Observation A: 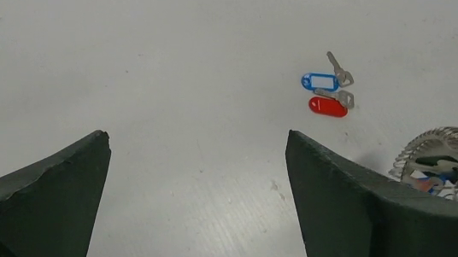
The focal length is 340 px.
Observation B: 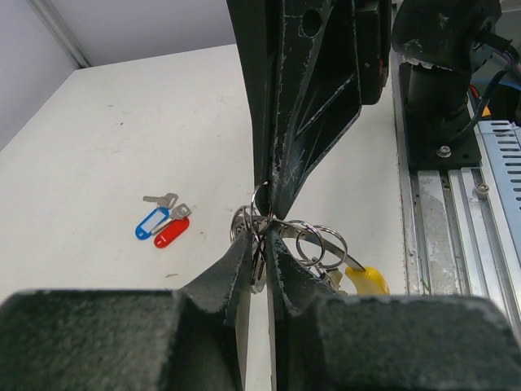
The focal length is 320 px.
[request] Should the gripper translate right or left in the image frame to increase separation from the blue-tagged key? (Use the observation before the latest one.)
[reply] left
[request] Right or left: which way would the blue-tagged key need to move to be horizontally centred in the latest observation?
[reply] right
